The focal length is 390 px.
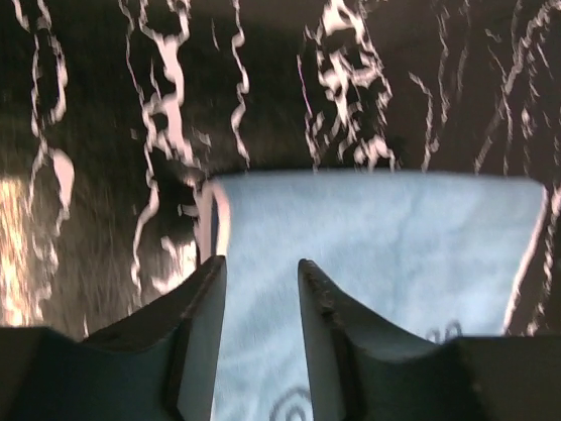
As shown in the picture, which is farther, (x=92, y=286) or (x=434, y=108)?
(x=434, y=108)

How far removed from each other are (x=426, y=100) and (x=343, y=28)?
0.248 ft

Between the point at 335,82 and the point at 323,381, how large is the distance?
18.9 centimetres

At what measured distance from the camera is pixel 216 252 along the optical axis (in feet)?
0.656

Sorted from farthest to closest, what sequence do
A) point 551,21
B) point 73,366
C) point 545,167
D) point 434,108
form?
1. point 545,167
2. point 551,21
3. point 434,108
4. point 73,366

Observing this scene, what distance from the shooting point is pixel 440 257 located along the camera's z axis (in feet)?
0.928

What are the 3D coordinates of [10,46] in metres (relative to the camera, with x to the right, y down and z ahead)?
(-0.121, -0.073, 0.172)

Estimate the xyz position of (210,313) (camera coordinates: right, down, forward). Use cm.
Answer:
(-2.0, 2.9, 10.8)

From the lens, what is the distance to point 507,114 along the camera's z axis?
11.61 inches

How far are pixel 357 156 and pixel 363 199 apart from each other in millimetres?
33

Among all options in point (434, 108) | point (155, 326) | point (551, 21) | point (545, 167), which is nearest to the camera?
point (155, 326)

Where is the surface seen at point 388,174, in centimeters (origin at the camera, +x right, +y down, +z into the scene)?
(6.7, -2.2, 24.6)

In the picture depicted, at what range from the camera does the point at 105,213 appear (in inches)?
7.85

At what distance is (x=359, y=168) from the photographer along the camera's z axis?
0.254 m

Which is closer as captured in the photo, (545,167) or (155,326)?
(155,326)

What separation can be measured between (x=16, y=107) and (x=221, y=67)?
100mm

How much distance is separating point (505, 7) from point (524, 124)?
8.5 cm

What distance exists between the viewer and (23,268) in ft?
0.620

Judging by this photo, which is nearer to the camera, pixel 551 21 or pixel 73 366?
pixel 73 366

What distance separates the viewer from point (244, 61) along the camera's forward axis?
0.213m

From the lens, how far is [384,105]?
25.3cm

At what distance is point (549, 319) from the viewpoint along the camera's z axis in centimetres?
36.3

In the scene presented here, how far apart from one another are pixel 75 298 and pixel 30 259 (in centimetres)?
2.9
